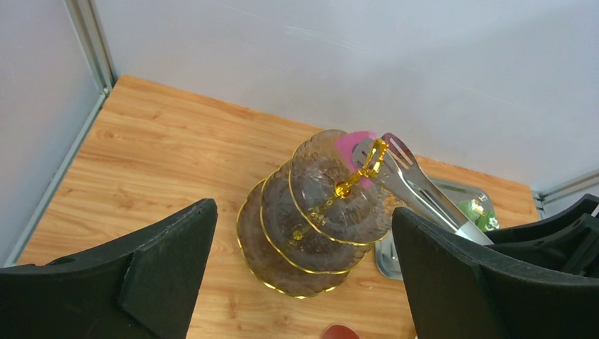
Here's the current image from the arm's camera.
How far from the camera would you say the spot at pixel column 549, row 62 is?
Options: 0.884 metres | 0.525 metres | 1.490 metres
0.525 metres
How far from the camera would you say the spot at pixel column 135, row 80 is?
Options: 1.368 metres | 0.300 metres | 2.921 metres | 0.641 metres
0.641 metres
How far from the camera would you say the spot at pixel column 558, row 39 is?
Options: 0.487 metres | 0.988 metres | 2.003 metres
0.487 metres
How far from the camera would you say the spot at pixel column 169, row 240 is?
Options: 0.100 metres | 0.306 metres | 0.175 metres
0.100 metres
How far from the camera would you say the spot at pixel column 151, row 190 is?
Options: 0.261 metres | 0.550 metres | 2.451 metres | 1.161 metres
0.550 metres
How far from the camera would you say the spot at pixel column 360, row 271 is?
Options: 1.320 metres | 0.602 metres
0.602 metres
